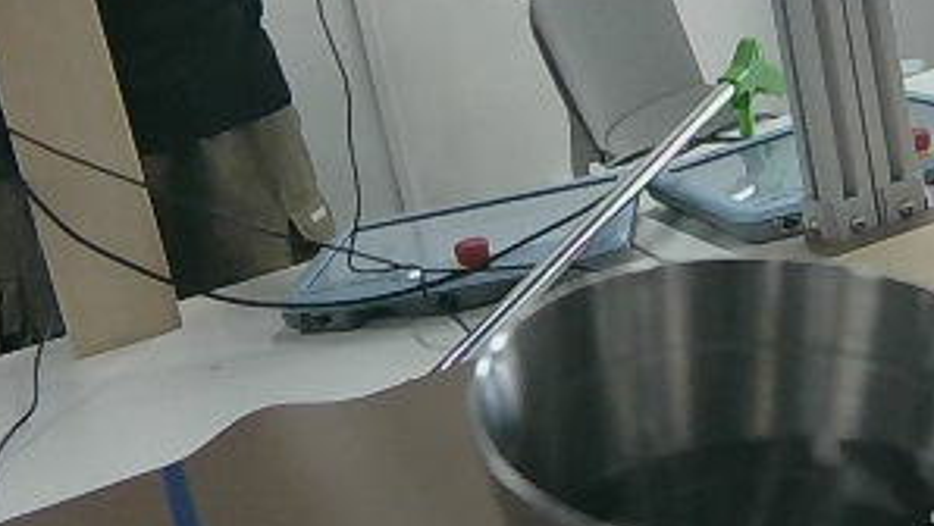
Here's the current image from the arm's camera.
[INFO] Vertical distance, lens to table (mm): 273
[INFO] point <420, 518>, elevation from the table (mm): 0
